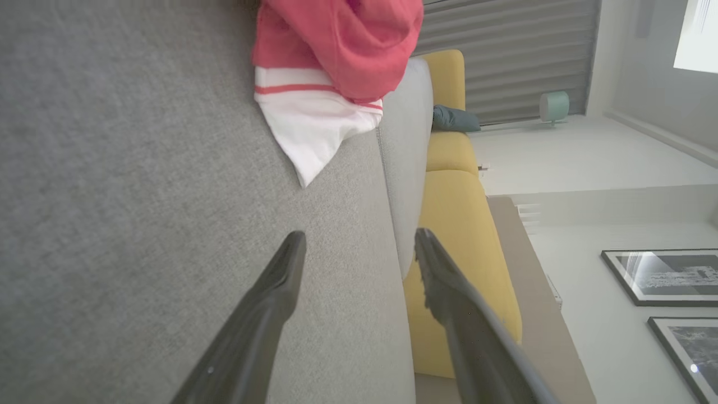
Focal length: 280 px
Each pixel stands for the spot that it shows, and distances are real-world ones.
The point at (372, 147) lies at a distance from the point at (109, 317) of about 31.4 cm.
Of the point at (372, 147) and the point at (109, 317), the one nearer the lens is the point at (109, 317).
Of the point at (595, 351) and the point at (166, 224), the one farther from the camera is the point at (595, 351).
